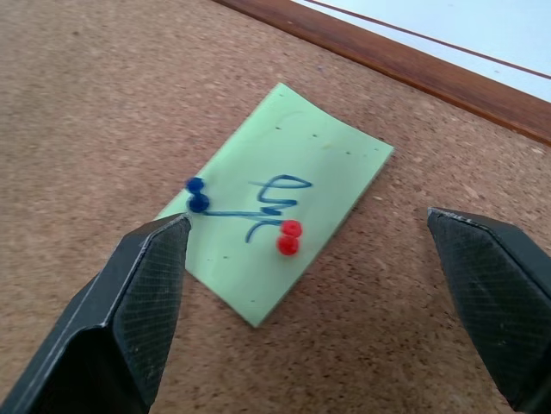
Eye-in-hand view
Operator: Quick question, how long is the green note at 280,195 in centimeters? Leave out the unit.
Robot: 7.9
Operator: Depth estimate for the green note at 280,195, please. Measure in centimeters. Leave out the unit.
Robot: 11.9
